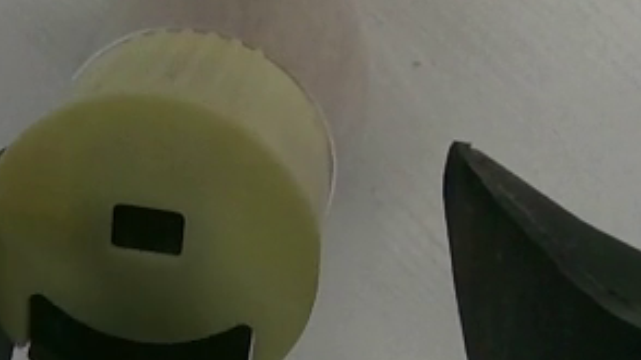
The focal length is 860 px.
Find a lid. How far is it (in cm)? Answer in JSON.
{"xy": [153, 245], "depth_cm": 11.1}
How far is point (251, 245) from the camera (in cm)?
10.9
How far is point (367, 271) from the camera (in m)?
0.226
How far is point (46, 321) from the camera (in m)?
0.115
